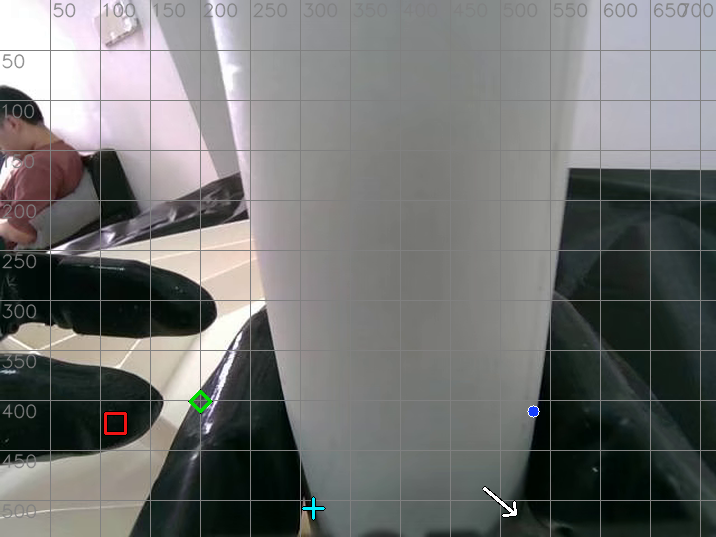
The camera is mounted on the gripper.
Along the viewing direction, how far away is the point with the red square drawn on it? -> approximately 4.7 inches
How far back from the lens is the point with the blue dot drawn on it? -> approximately 2.4 inches
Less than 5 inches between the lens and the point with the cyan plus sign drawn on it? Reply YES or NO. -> YES
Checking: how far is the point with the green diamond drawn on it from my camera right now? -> approximately 2.4 inches
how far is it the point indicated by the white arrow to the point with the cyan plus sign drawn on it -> approximately 1.1 inches
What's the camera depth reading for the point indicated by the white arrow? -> approximately 2.5 inches
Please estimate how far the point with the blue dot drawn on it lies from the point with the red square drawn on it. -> approximately 4.2 inches
